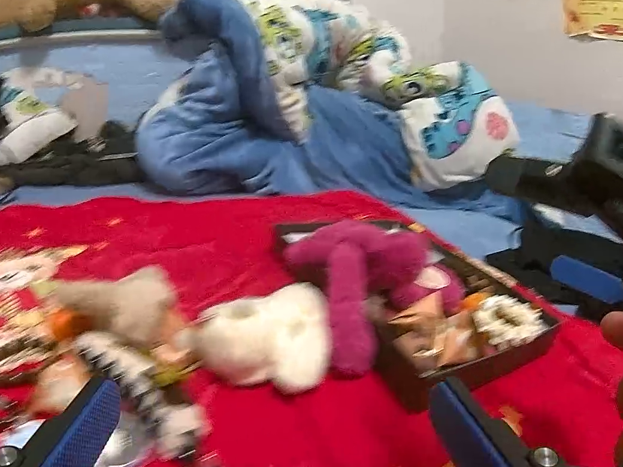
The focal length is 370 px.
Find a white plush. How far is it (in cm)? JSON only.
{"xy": [274, 339], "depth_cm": 25.1}
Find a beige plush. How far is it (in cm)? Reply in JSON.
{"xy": [32, 4], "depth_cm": 76.4}
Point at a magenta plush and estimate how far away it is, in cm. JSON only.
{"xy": [364, 261], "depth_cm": 30.4}
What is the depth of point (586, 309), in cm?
38.3
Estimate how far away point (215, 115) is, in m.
0.788
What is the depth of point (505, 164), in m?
0.131
